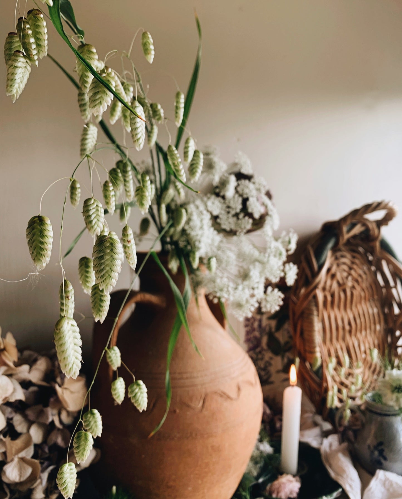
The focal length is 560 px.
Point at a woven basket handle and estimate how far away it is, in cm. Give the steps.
Pixel: (362, 221)
Opposite edges: (323, 228), (396, 209)
Size in pixels = √((396 − 323)² + (228 − 209)²) = 75 px
Real size ≈ 7.0 cm
Distance from the camera = focal length × real size / size in pixels = 560 × 7.0 / 75 = 52.3 cm
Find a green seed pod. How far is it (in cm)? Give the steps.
Pixel: (68, 346)
Opposite edges: (65, 317), (73, 378)
Size in pixels = √((73 − 65)² + (378 − 317)²) = 62 px
Real size ≈ 2.7 cm
Distance from the camera = focal length × real size / size in pixels = 560 × 2.7 / 62 = 24.4 cm
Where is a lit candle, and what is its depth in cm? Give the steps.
Pixel: (290, 425)
Opposite edges: (288, 473), (293, 365)
Size in pixels = √((293 − 288)² + (473 − 365)²) = 108 px
Real size ≈ 8.6 cm
Distance from the camera = focal length × real size / size in pixels = 560 × 8.6 / 108 = 44.6 cm
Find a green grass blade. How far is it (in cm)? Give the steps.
Pixel: (191, 86)
Opposite edges: (178, 147), (196, 14)
Size in pixels = √((196 − 178)² + (147 − 14)²) = 134 px
Real size ≈ 9.0 cm
Distance from the camera = focal length × real size / size in pixels = 560 × 9.0 / 134 = 37.6 cm
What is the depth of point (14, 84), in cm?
23.3
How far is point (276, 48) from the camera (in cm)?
53.0
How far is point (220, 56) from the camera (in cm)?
51.3
